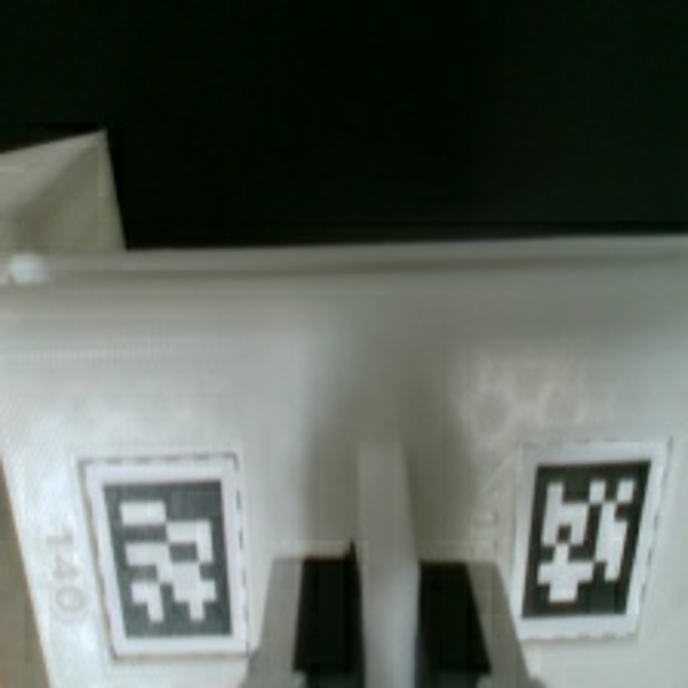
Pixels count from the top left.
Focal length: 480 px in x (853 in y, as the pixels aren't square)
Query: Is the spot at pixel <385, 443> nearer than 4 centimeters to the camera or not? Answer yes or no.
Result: no
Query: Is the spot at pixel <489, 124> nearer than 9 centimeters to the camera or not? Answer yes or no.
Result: no
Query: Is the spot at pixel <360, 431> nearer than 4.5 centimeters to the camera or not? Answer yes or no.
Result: no
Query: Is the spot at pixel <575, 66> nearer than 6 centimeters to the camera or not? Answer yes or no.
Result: no
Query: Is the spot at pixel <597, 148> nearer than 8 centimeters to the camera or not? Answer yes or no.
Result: no
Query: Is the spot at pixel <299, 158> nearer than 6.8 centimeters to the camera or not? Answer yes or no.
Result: no
